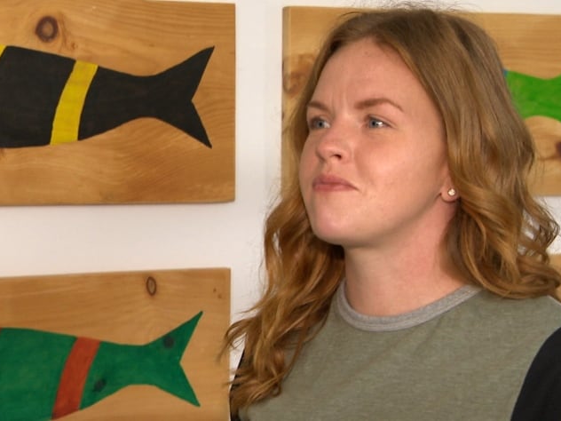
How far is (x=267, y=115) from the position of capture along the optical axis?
202cm

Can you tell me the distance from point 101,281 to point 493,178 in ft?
2.65

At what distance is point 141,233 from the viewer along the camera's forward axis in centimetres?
196

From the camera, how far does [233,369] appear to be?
2057 mm

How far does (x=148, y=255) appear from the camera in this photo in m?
1.96

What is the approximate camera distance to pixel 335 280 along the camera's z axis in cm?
156

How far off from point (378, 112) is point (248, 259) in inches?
28.3

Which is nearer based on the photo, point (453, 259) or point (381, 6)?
point (453, 259)

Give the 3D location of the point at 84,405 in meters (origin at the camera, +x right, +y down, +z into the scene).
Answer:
(-0.34, 0.34, 1.94)

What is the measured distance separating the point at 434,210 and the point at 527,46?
86cm

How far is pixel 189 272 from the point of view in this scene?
1.98 m

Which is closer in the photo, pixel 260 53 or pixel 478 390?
pixel 478 390

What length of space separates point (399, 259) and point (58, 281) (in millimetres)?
737

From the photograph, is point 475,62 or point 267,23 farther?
point 267,23

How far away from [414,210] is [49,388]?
840 millimetres

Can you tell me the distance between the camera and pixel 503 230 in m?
1.37

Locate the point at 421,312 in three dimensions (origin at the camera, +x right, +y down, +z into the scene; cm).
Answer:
(18, 13, 138)

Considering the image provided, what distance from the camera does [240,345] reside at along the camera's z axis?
2068 millimetres

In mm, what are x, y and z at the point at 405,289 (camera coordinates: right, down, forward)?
(157, 100, 1394)

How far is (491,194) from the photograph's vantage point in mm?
1373

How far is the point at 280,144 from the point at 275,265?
467 millimetres
